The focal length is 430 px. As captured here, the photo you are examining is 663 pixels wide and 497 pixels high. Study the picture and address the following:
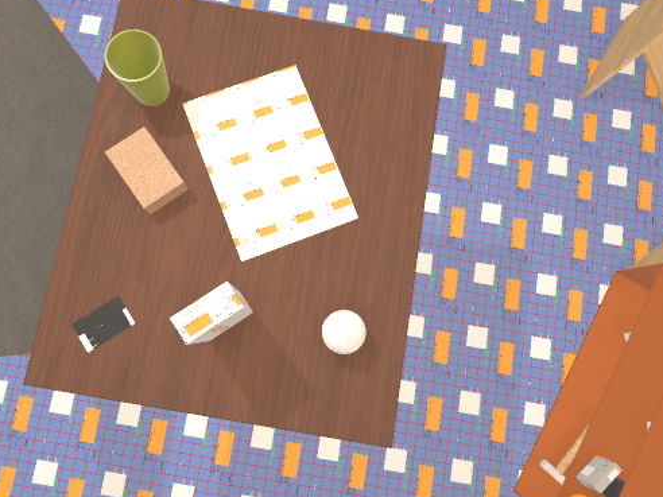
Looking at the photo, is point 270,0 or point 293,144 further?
point 270,0

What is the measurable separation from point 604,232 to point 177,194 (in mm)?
1550

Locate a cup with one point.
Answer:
(136, 63)

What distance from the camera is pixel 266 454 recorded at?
4.487ft

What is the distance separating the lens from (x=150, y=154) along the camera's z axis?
68.1 cm

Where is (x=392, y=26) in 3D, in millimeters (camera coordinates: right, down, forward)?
(224, -836, 1706)

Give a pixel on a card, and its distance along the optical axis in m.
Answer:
(103, 323), 0.658 m

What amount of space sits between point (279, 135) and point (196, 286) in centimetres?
29.5

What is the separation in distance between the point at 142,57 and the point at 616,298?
165.7 centimetres

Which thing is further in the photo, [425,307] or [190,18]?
[425,307]

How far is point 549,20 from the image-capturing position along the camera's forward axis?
178.3 centimetres

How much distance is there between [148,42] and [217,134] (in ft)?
0.554

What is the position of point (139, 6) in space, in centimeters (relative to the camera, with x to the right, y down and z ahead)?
(-34.5, -43.1, 76.6)

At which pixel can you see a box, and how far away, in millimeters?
(212, 314), 512 millimeters

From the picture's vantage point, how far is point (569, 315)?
157.3 cm

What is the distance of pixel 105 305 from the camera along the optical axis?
0.664 m

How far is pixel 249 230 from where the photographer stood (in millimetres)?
714

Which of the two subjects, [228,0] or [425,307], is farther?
[228,0]

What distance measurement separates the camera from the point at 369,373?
27.34 inches

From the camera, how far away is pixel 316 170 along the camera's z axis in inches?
29.41
